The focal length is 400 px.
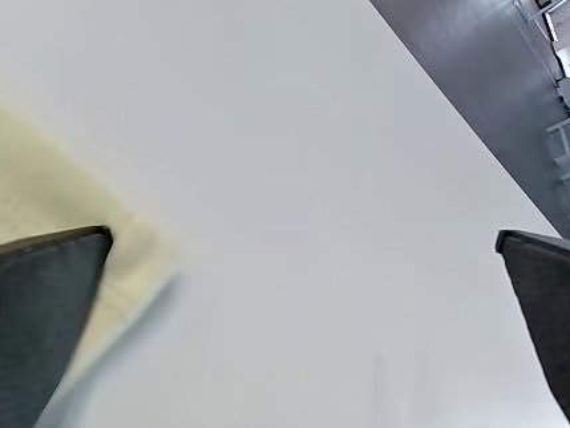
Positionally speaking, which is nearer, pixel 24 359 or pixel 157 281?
pixel 24 359

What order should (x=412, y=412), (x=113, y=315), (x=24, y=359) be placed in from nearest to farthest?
(x=24, y=359), (x=113, y=315), (x=412, y=412)

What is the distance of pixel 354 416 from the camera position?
12.9 cm

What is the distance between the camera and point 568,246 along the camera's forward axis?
74 mm

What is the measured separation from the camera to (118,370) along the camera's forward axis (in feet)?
0.30

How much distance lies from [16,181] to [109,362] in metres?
0.04

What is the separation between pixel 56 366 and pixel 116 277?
0.02m

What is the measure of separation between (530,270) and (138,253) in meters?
0.09

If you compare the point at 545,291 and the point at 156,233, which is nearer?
the point at 545,291

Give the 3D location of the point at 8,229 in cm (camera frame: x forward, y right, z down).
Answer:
(8.0, -5.2, 0.3)

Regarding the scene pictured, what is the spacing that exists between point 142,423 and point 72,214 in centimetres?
4.8

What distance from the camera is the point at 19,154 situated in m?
0.10

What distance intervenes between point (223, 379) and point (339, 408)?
0.143 ft

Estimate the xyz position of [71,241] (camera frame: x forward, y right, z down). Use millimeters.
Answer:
(81, -42, 5)

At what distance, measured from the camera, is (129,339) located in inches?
3.70

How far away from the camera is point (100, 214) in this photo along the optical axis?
99 mm

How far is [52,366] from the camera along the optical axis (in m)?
0.08

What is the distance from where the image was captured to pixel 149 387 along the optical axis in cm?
9.4

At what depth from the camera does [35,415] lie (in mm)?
77

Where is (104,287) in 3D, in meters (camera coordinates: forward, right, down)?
(0.093, -0.041, 0.017)

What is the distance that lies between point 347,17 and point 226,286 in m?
0.19

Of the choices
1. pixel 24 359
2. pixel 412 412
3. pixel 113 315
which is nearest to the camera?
pixel 24 359
